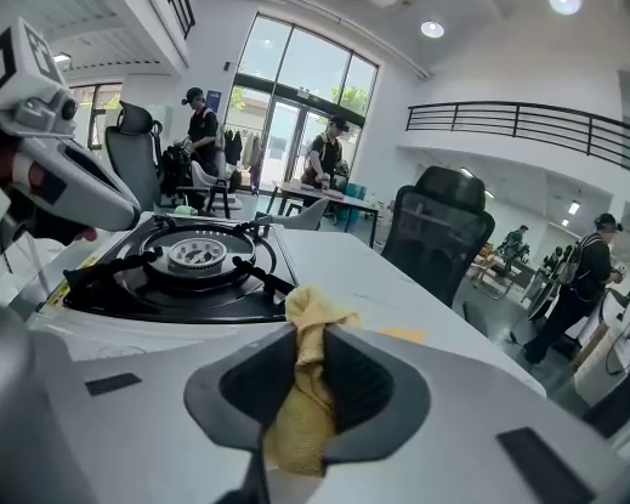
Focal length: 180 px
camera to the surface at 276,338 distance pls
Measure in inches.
The surface at 276,338 sits about 3.4 in away.
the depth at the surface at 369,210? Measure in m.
Maybe 1.795 m.
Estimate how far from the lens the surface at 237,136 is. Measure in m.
Roughly 3.276 m from the viewpoint.
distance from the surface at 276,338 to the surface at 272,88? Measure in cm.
Approximately 497.3 cm.
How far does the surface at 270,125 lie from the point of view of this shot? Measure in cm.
Approximately 368.5 cm.
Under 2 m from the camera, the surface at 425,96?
no
